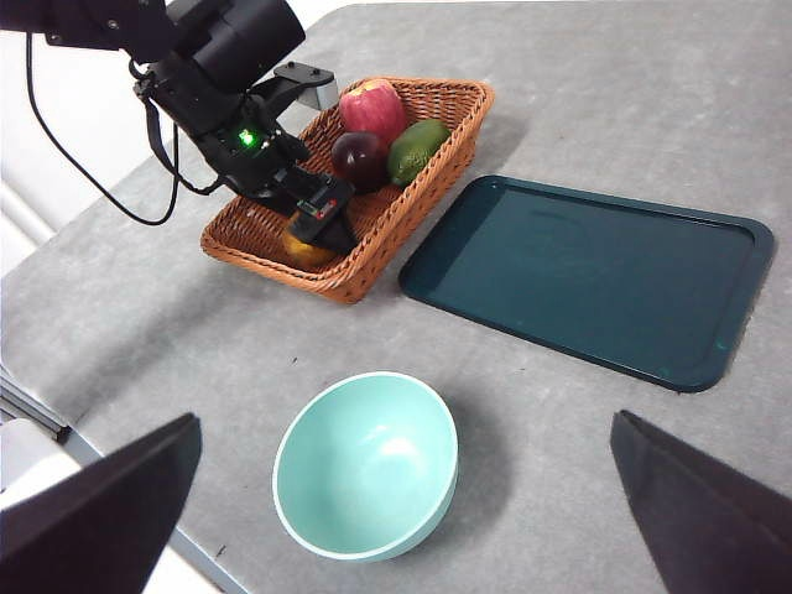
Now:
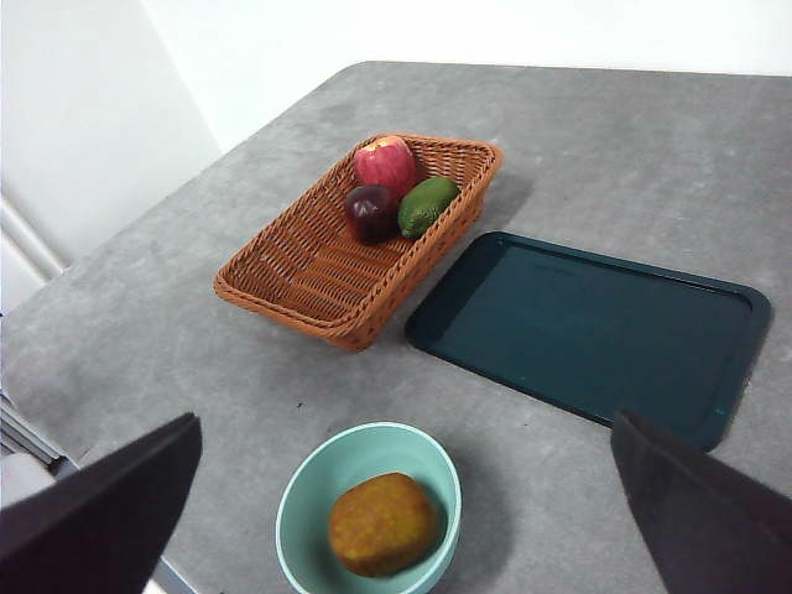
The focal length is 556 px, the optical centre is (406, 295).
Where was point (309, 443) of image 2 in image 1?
[306, 397]
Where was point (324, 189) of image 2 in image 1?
[311, 139]
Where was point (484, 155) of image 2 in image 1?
[475, 94]
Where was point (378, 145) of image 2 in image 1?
[364, 89]
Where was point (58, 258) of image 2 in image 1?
[49, 226]
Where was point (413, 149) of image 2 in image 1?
[401, 92]
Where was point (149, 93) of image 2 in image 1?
hidden
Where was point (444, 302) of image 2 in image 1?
[438, 250]
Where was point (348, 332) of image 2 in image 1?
[338, 284]
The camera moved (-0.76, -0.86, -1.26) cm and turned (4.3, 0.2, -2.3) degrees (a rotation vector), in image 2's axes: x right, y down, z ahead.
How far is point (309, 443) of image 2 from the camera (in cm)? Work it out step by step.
In image 1: (306, 397)
Lens distortion: small
Without the rotation = (306, 397) rotated by (-4.3, -0.2, 2.3) degrees = (297, 437)
Shift in x = 297 − 309 = -12 px
Pixels from centre = 297 − 406 = -109 px
Depth = (focal length × move right − pixels from centre × move ahead) ÷ shift = (556 × (-0.76) − (-109) × (-1.26)) ÷ (-12) = (-422.56 − 137.34) ÷ (-12) = -559.9 ÷ (-12) = 46.7 cm
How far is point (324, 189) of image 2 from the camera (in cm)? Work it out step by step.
In image 1: (311, 139)
Lens distortion: small
Without the rotation = (311, 139) rotated by (-4.3, -0.2, 2.3) degrees = (316, 179)
Shift in y = 179 − 189 = -10 px
Pixels from centre = 179 − 295 = -116 px
Depth = (focal length × move down − pixels from centre × move ahead) ÷ shift = (556 × (-0.86) − (-116) × (-1.26)) ÷ (-10) = (-478.16 − 146.16) ÷ (-10) = -624.32 ÷ (-10) = 62.4 cm
